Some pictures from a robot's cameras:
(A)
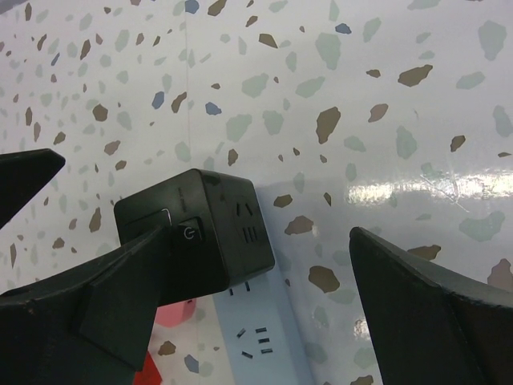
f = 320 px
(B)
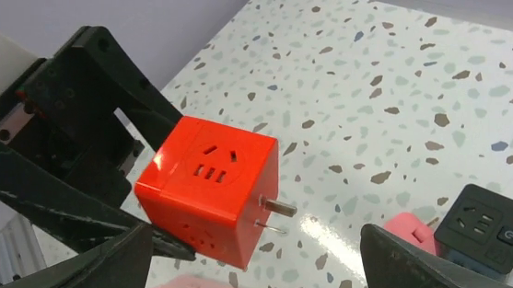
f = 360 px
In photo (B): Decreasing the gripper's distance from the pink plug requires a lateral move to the right.
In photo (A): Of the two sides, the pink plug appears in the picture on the left.
